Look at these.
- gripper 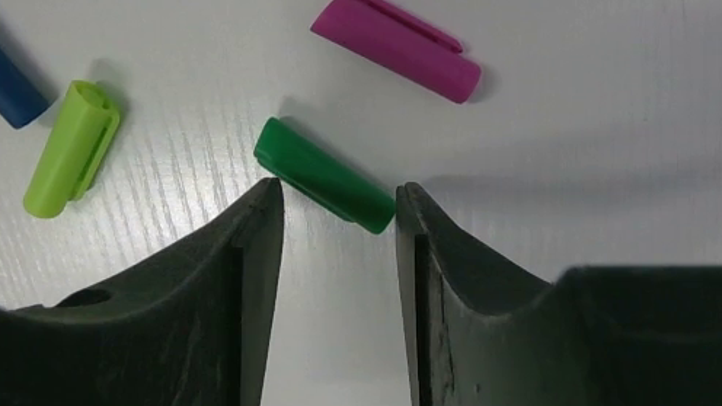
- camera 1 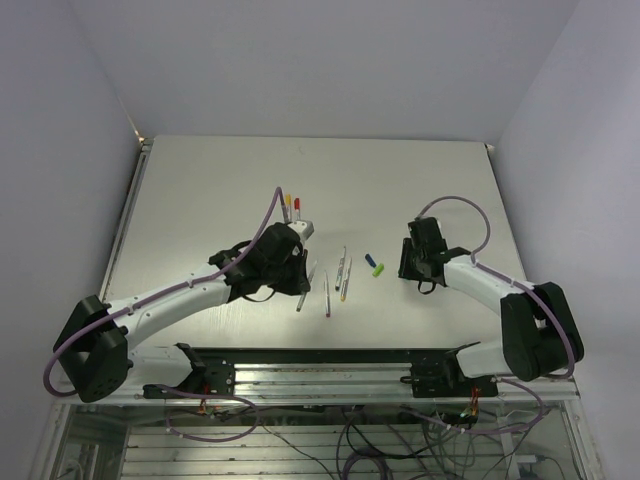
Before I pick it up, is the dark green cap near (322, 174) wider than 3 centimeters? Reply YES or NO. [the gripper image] NO
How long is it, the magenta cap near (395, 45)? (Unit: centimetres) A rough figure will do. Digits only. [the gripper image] 4
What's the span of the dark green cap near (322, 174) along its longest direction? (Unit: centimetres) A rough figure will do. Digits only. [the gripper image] 4
